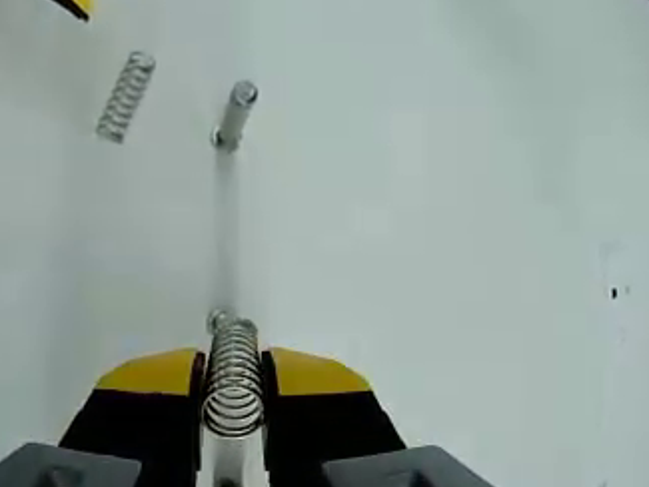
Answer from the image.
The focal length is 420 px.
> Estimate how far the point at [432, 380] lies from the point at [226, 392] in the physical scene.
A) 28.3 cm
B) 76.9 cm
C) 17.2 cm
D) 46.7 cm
C
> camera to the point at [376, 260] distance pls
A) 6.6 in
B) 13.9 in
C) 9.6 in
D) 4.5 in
C
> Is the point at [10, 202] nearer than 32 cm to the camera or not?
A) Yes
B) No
A
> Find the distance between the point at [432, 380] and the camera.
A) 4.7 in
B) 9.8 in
B
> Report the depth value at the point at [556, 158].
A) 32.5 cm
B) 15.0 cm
A
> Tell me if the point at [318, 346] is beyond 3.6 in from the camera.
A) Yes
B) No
A
